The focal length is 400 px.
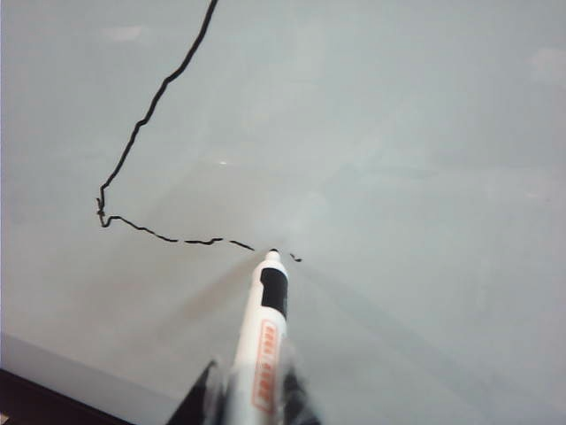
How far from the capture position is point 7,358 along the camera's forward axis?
0.42m

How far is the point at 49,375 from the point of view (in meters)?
0.40

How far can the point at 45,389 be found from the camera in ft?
1.39

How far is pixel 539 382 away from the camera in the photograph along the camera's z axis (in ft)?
0.60
